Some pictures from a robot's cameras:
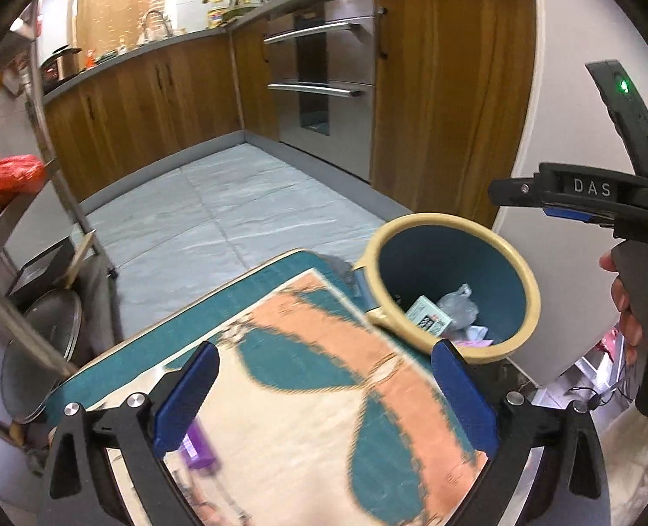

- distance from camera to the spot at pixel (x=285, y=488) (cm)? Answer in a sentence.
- It's 17.2 cm away.
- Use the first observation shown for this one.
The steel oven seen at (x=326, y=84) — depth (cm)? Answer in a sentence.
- The depth is 71.8 cm.
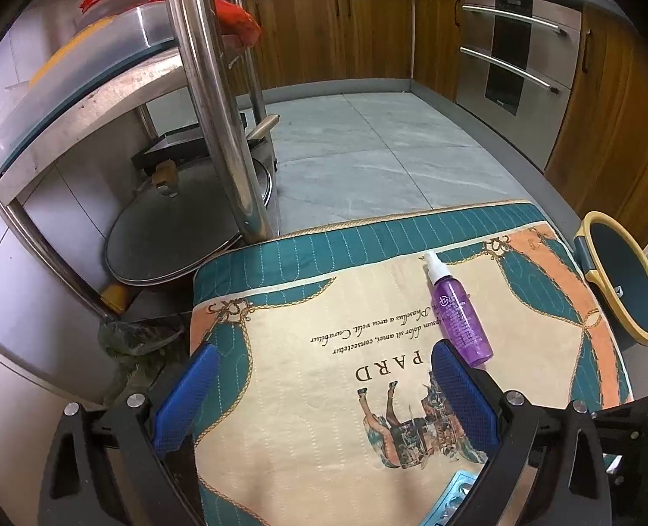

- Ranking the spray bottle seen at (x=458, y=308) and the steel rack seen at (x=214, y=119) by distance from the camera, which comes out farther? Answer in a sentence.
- The spray bottle, it's more distant.
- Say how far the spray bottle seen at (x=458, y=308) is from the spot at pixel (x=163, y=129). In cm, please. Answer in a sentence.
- I'd say 92.1 cm.
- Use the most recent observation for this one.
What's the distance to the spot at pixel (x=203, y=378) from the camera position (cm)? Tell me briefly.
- Maybe 9.0 cm.
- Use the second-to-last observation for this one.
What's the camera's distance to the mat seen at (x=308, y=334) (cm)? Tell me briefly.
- About 29.3 cm.
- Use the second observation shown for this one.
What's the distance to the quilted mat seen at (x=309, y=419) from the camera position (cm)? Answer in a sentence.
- The depth is 18.9 cm.
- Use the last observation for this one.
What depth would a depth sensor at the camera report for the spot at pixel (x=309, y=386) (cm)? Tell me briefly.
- 20.8 cm, roughly.
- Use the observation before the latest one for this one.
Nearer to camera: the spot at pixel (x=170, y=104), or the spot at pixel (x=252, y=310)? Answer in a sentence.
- Pretty sure it's the spot at pixel (x=252, y=310).
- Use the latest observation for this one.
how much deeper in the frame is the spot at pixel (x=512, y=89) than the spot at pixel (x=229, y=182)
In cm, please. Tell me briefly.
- 35.7 cm farther.
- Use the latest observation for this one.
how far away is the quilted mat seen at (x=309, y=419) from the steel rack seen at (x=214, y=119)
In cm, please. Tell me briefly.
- approx 26.2 cm
